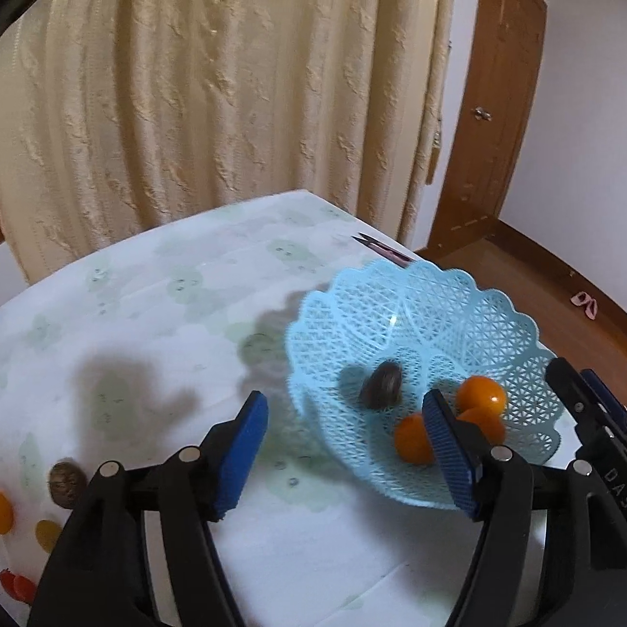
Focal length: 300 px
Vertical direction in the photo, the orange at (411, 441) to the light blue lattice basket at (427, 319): up.
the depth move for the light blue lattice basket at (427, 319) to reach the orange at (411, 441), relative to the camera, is closer
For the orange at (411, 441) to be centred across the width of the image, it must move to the left.
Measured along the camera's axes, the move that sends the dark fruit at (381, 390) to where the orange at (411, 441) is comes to 15 millimetres to the right, 25 millimetres down and 35 millimetres back.
